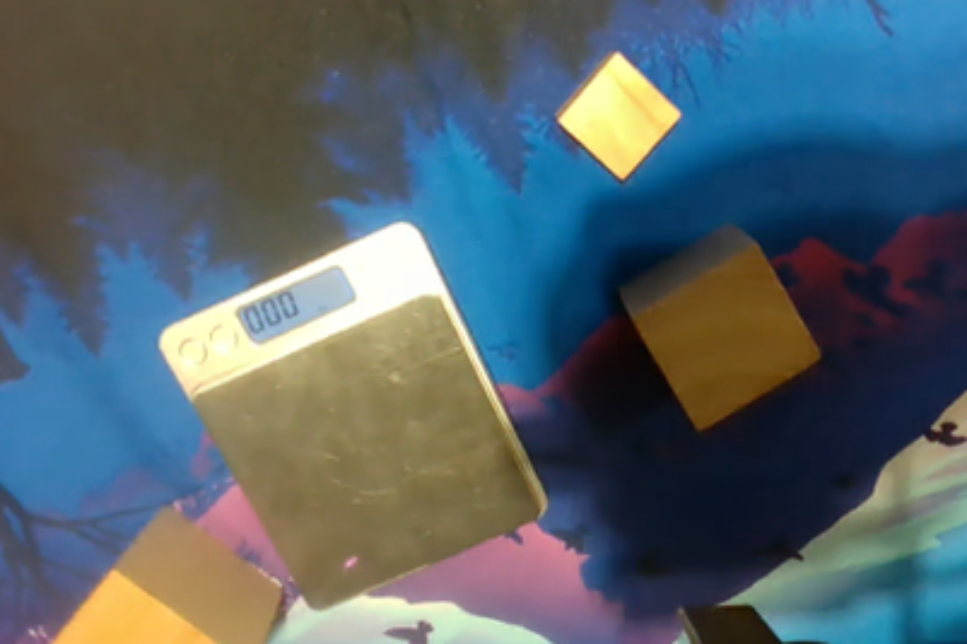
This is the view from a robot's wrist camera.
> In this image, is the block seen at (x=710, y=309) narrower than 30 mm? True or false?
False
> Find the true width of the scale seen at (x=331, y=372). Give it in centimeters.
10.4 cm or so.
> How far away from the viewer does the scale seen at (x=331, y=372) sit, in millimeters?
404 mm from the camera.
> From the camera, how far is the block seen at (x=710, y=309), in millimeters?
Roughly 364 mm.
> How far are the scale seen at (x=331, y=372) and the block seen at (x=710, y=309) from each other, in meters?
I'd say 0.141 m.
